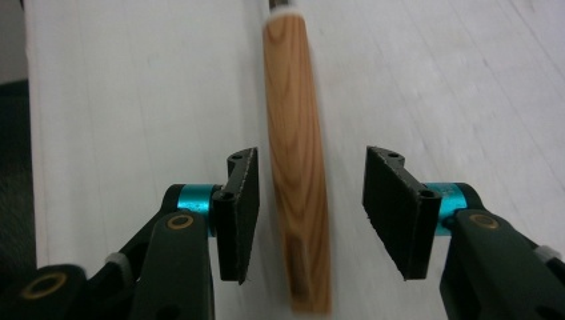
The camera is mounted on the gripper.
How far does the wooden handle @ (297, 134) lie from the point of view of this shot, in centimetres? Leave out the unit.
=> 11
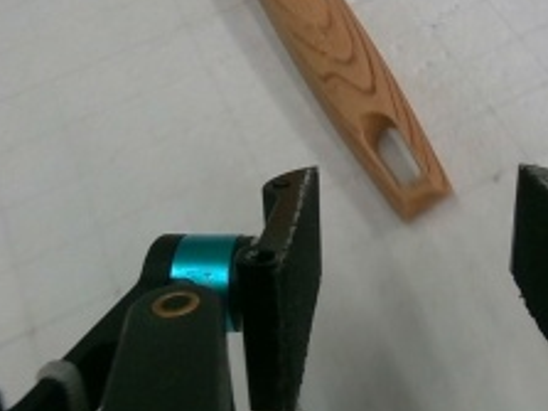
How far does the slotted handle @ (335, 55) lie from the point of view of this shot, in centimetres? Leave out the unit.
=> 15
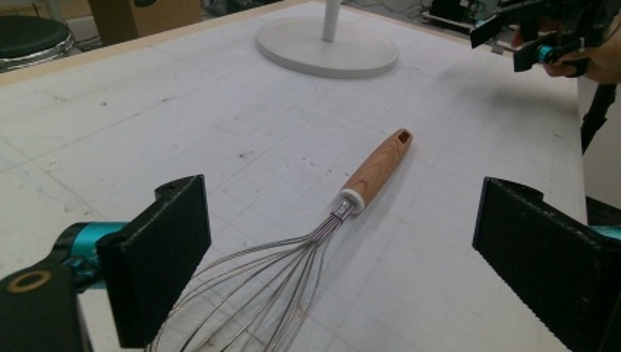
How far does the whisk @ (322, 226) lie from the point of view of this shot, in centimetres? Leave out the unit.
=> 21
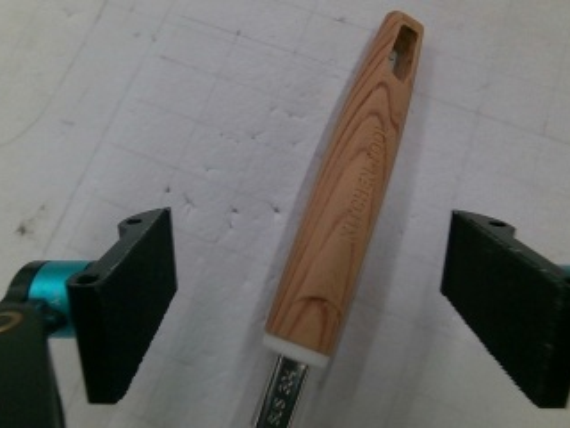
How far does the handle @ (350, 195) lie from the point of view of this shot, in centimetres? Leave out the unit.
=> 11
